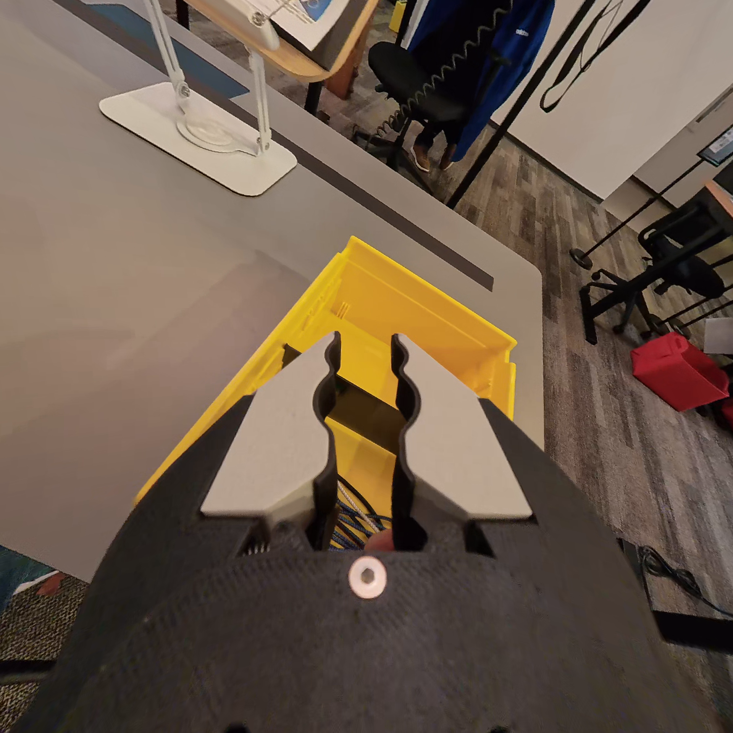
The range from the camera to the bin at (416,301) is 34.3 centimeters.
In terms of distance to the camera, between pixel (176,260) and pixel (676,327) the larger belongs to pixel (676,327).
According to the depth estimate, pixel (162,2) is 200.6 centimeters from the camera.
